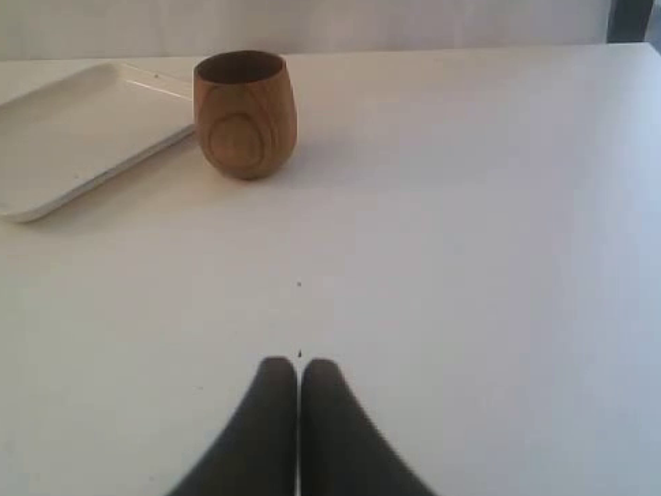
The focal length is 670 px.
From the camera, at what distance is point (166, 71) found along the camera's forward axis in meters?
0.66

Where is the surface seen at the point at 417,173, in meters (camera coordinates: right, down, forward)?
(0.061, -0.053, 0.480)

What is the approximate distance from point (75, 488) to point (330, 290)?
0.540 ft

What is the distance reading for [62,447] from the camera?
0.29 metres

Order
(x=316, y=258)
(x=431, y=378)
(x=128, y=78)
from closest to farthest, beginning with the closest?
1. (x=431, y=378)
2. (x=316, y=258)
3. (x=128, y=78)

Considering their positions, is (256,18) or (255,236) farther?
(256,18)

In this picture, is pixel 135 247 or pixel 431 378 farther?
pixel 135 247

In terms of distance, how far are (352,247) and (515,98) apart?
254mm

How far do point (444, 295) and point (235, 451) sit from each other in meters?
0.29

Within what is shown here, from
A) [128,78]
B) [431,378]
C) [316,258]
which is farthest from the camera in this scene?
[128,78]

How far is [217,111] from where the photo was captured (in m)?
0.44

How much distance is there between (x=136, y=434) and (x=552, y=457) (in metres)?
0.18

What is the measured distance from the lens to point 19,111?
57.3 centimetres

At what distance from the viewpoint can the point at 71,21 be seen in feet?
2.20

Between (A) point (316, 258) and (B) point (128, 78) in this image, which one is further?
(B) point (128, 78)

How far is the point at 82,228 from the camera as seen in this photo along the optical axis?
0.43 m

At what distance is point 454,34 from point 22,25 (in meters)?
0.44

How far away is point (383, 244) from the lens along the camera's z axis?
0.41 metres

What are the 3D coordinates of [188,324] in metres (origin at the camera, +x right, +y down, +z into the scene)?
(-0.076, 0.041, 0.355)

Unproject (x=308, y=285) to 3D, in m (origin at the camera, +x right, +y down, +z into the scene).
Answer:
(-0.012, 0.021, 0.380)

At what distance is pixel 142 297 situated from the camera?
375 mm

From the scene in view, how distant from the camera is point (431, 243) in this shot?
41.0cm

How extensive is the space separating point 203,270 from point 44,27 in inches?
16.85
